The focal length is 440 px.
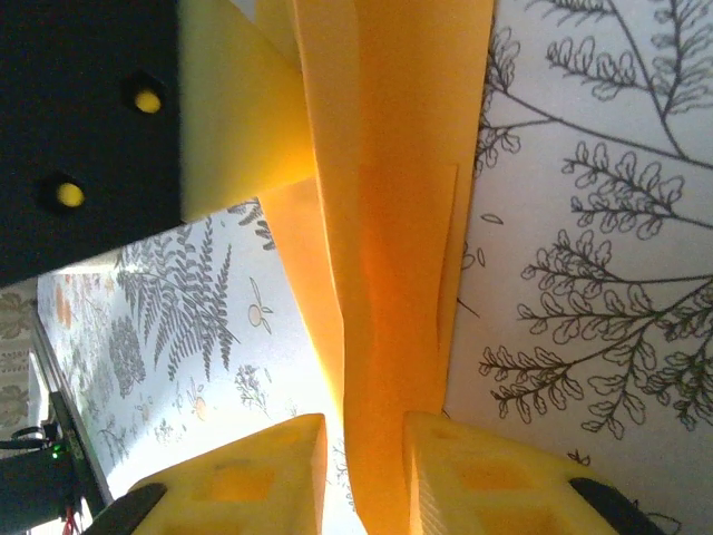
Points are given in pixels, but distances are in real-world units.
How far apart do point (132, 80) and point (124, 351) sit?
0.259 m

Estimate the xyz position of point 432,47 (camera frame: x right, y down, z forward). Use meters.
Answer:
(0.015, -0.046, 0.091)

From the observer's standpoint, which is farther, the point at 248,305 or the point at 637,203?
the point at 248,305

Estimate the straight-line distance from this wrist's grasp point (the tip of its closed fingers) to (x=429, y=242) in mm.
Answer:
43

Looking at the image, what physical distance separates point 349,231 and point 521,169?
38mm

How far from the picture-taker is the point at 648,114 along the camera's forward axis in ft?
0.220

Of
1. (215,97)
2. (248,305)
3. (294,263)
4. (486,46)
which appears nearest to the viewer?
(215,97)

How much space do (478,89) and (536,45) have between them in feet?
0.042

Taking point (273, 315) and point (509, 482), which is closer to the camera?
point (509, 482)

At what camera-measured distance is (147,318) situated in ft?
0.792

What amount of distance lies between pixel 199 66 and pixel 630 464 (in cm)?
9.2

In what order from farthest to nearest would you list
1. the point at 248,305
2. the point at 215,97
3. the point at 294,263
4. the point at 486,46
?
the point at 248,305, the point at 294,263, the point at 486,46, the point at 215,97

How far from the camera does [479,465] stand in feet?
0.234

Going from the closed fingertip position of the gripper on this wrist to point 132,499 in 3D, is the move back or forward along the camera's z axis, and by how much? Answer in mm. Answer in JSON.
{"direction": "back", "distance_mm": 34}

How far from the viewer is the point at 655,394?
0.222 feet

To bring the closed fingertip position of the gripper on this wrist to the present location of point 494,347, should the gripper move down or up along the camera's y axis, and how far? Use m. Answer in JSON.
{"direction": "up", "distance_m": 0.019}

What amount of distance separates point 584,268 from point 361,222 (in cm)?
4.7

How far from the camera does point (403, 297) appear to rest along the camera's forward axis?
0.324 ft

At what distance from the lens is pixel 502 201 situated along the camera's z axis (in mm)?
85

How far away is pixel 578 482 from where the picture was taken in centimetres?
6.2

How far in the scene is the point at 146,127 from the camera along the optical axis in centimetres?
6.1

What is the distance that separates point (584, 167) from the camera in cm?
7.4

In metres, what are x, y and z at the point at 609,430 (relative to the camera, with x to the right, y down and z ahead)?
(0.042, 0.028, 0.073)

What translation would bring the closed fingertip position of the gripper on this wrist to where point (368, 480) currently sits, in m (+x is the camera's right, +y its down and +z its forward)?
(0.001, 0.016, 0.010)

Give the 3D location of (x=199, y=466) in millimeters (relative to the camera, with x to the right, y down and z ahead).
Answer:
(-25, 31, 68)
